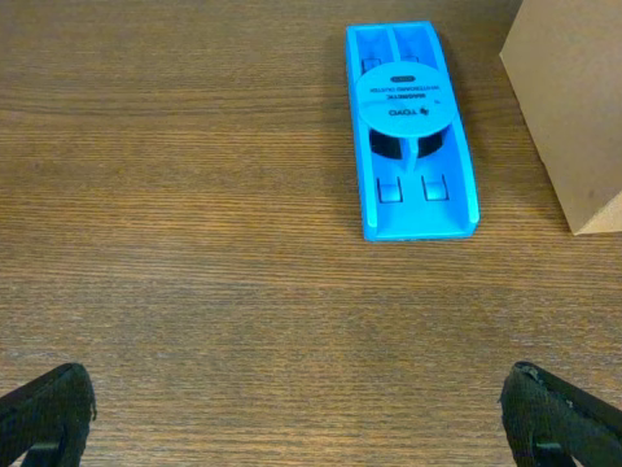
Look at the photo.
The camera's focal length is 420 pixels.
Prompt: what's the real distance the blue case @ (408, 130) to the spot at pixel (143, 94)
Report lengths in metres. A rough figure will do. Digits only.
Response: 0.17

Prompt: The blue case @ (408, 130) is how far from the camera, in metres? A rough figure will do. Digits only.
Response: 0.21

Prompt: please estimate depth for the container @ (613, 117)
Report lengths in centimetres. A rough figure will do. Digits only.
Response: 17

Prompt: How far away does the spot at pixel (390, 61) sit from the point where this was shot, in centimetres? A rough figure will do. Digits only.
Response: 24

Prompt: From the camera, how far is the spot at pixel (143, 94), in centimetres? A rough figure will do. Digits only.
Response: 26

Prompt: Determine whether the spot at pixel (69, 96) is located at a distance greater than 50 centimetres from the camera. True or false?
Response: False

